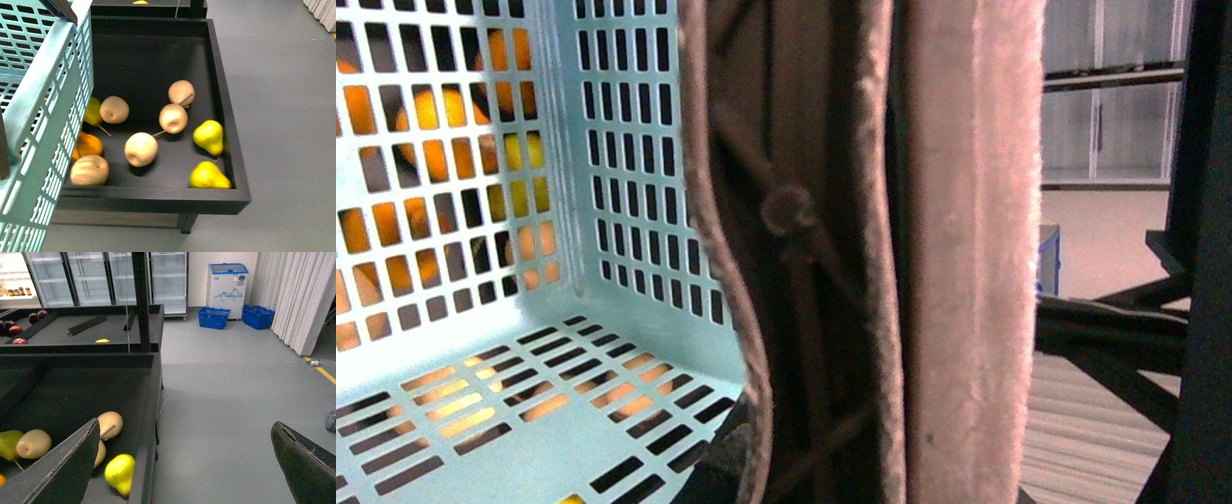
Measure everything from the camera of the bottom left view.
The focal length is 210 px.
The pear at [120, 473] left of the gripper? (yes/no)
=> yes
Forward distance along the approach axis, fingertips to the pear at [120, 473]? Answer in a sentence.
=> In the gripper's forward direction, the gap from the tips to the pear at [120, 473] measures 21.4 centimetres.
